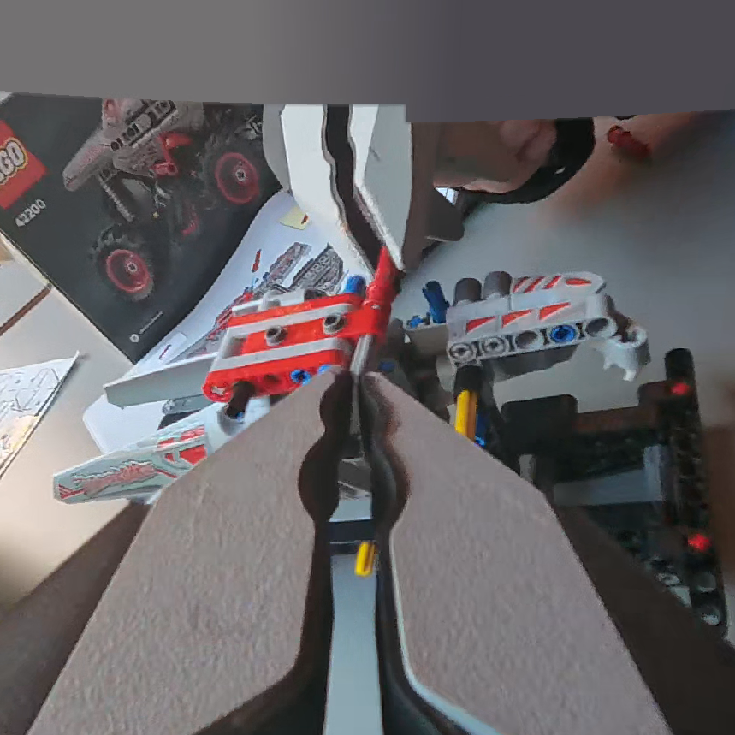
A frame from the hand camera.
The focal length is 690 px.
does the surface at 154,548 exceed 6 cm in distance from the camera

Yep.

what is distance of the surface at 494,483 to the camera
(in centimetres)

9.8 cm.

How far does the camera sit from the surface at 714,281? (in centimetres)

24.0 cm.

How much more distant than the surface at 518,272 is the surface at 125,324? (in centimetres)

10.5 cm.

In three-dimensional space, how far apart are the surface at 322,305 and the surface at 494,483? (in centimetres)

8.8 cm.

